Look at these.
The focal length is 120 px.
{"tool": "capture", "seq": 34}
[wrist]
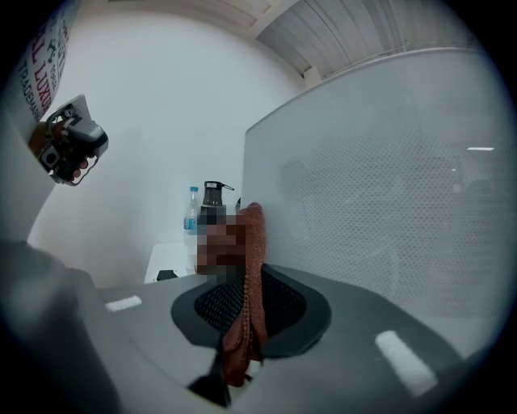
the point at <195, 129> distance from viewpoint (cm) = 47.7
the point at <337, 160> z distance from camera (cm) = 7.0
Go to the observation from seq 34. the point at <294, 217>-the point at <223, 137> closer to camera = point at <294, 217>
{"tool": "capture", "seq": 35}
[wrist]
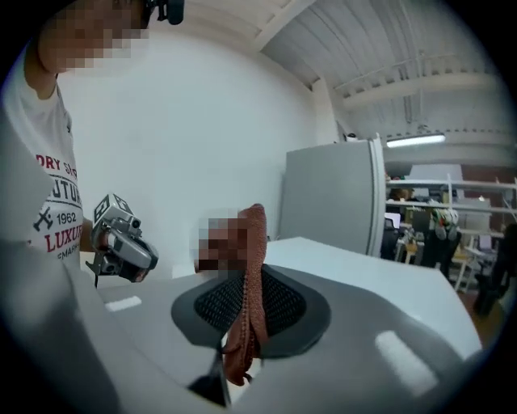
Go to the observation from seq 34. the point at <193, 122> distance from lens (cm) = 47.1
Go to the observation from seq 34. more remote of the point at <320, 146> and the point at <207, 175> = point at <207, 175>
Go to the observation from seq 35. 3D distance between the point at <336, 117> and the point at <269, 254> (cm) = 170.1
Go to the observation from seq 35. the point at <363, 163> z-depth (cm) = 46.8
